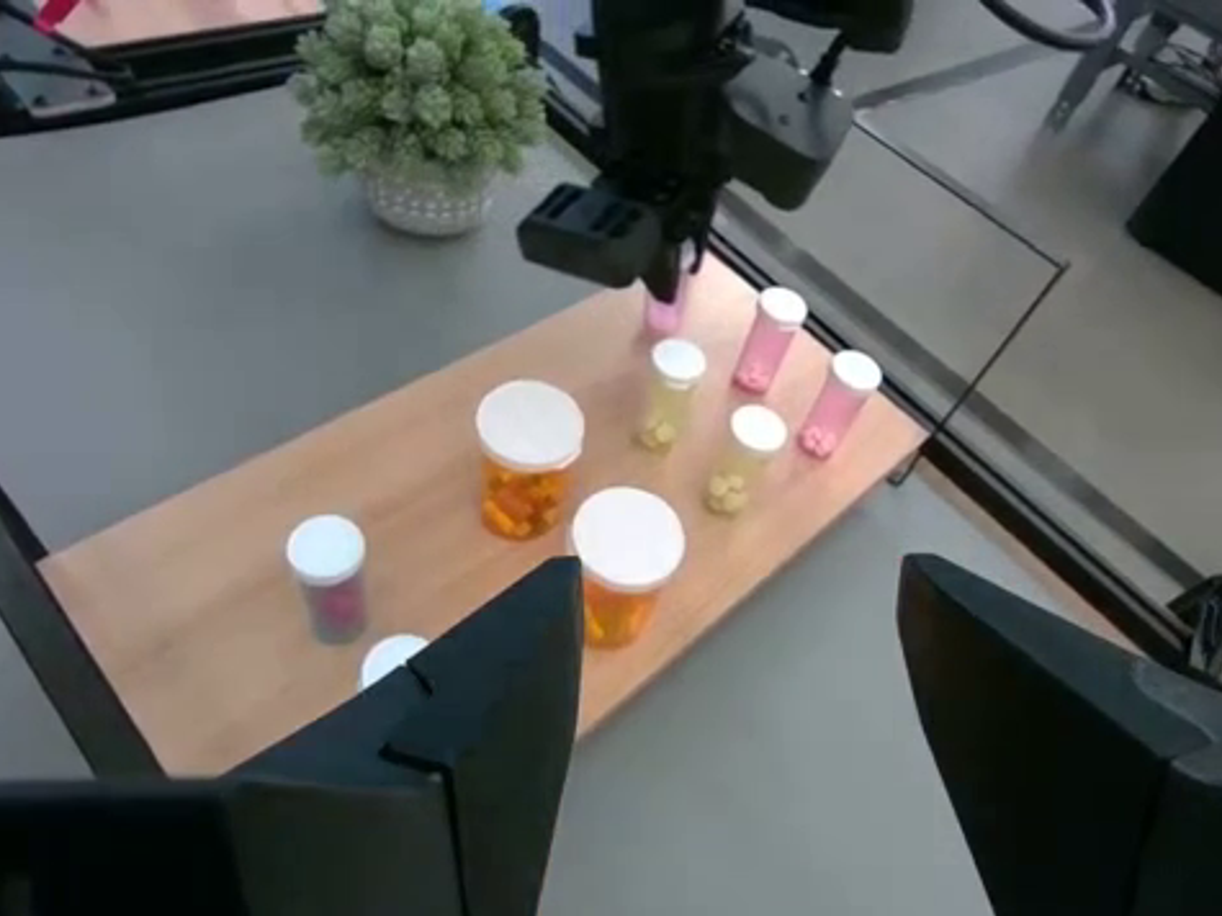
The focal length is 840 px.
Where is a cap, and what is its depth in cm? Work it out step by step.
Location: (626, 531)
Edge pixels: (575, 522), (680, 557)
Size in pixels = √((680 − 575)² + (557 − 522)²) = 111 px
True size ≈ 4.4 cm
Depth = focal length × true size ÷ size in pixels = 840 × 4.4 ÷ 111 = 33.3 cm
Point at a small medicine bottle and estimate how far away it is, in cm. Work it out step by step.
Location: (528, 420)
Edge pixels: (484, 460), (574, 460)
Size in pixels = 574 − 484 = 90 px
True size ≈ 3.8 cm
Depth = focal length × true size ÷ size in pixels = 840 × 3.8 ÷ 90 = 35.5 cm
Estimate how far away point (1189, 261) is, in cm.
233.8
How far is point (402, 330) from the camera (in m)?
0.510
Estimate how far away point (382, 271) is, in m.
0.536
